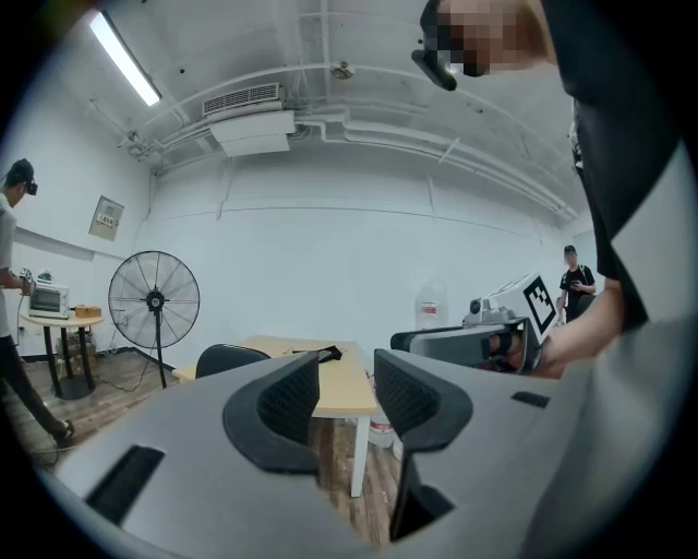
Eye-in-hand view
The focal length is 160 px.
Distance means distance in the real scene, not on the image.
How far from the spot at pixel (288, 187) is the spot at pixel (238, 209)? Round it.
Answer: about 0.7m
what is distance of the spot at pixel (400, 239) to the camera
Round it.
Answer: about 1.8m
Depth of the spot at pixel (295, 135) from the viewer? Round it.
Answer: about 1.5m
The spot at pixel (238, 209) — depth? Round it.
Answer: about 1.8m
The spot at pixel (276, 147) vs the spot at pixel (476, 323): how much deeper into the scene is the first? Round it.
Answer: about 1.5m
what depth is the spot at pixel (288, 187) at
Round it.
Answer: about 1.8m
